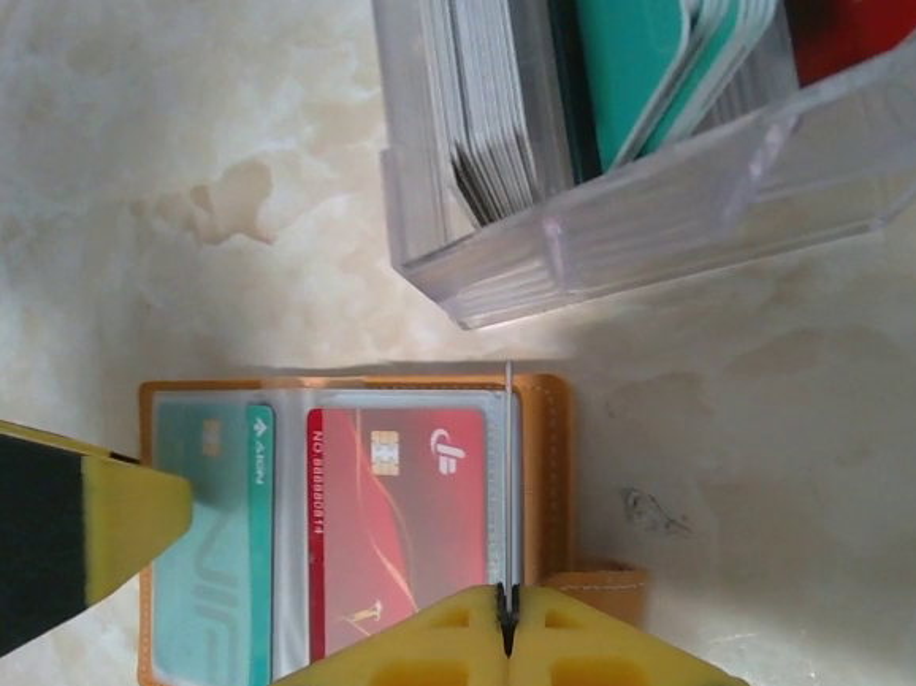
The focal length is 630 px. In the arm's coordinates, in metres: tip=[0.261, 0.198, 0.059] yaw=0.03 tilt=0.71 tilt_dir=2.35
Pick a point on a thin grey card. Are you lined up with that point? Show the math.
Thin grey card: pixel (507, 476)
Spot straight below the gripper: (612, 564)
Gap right in the image ≈ -0.016 m
Gap up in the image ≈ 0.020 m
Image right, in the arm's axes = (cos(yaw), sin(yaw)) = (cos(0.03), sin(0.03)) = (1.000, 0.030)
Image up, in the arm's axes = (-sin(yaw), cos(yaw)) = (-0.030, 1.000)
Move = gap right × image right + gap up × image up = -0.016 × (1.000, 0.030) + 0.020 × (-0.030, 1.000) = (-0.017, 0.020) m
Goal = tip + move = (0.261, 0.198) + (-0.017, 0.020) = (0.244, 0.218) m
Distance to move = √((-0.017)² + 0.020²) = 0.026 m
Lined up (within 0.02 m)? 0.026 ≥ 0.02, so no
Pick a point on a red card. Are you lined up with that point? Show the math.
Red card: pixel (396, 522)
Spot straight below the gripper: (612, 564)
Gap right in the image ≈ -0.053 m
Gap up in the image ≈ 0.006 m
Image right, in the arm's axes = (cos(yaw), sin(yaw)) = (cos(0.03), sin(0.03)) = (1.000, 0.030)
Image up, in the arm's axes = (-sin(yaw), cos(yaw)) = (-0.030, 1.000)
Move = gap right × image right + gap up × image up = -0.053 × (1.000, 0.030) + 0.006 × (-0.030, 1.000) = (-0.053, 0.004) m
Goal = tip + move = (0.261, 0.198) + (-0.053, 0.004) = (0.208, 0.202) m
Distance to move = √((-0.053)² + 0.004²) = 0.053 m
Lined up (within 0.02 m)? 0.053 ≥ 0.02, so no
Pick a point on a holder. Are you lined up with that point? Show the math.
Holder: pixel (544, 476)
Spot straight below the gripper: (612, 564)
Gap right in the image ≈ -0.012 m
Gap up in the image ≈ 0.018 m
Image right, in the arm's axes = (cos(yaw), sin(yaw)) = (cos(0.03), sin(0.03)) = (1.000, 0.030)
Image up, in the arm's axes = (-sin(yaw), cos(yaw)) = (-0.030, 1.000)
Move = gap right × image right + gap up × image up = -0.012 × (1.000, 0.030) + 0.018 × (-0.030, 1.000) = (-0.013, 0.018) m
Goal = tip + move = (0.261, 0.198) + (-0.013, 0.018) = (0.248, 0.216) m
Distance to move = √((-0.013)² + 0.018²) = 0.022 m
Lined up (within 0.02 m)? 0.022 ≥ 0.02, so no
